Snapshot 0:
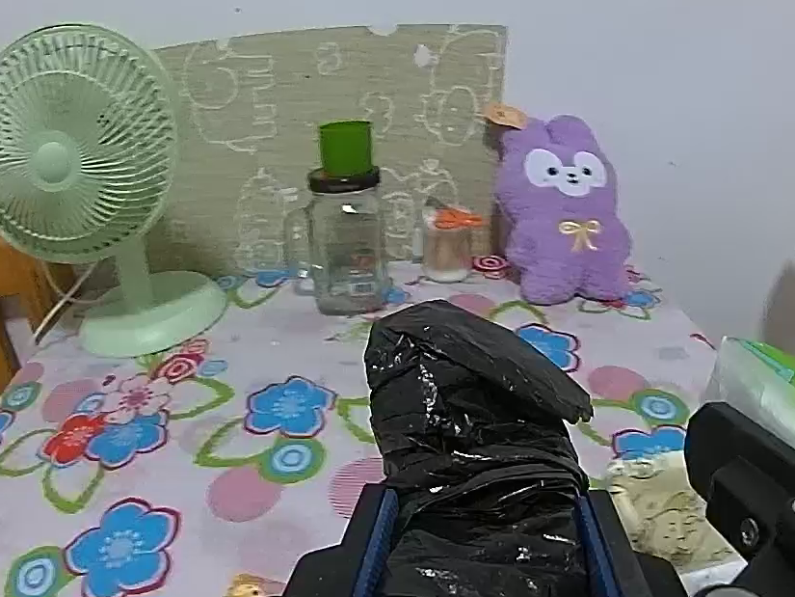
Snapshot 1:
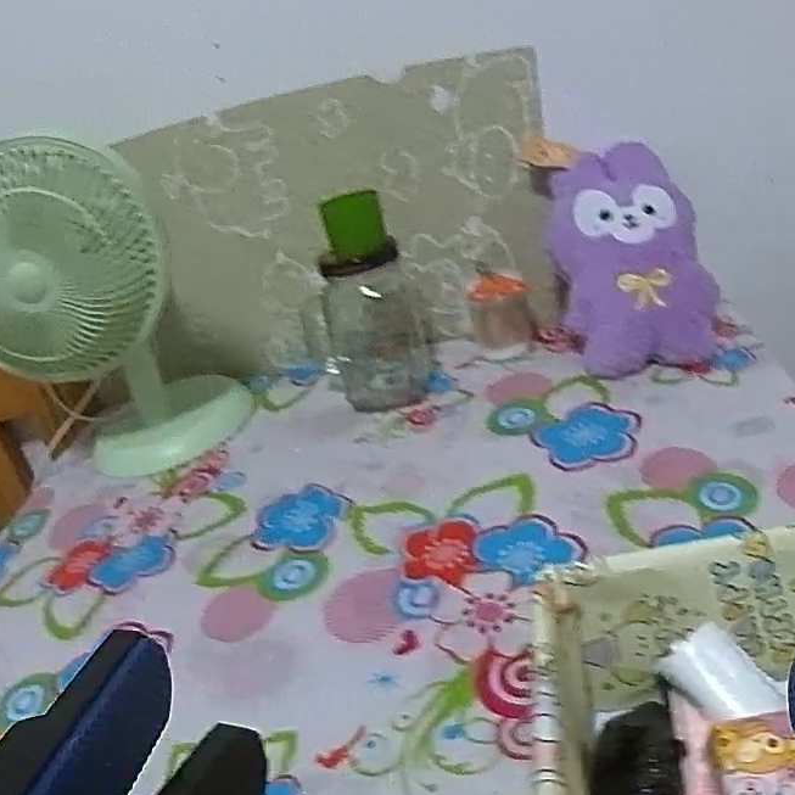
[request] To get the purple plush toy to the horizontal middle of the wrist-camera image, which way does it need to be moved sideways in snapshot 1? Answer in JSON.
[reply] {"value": "left"}
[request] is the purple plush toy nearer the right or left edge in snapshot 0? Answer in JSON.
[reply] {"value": "right"}
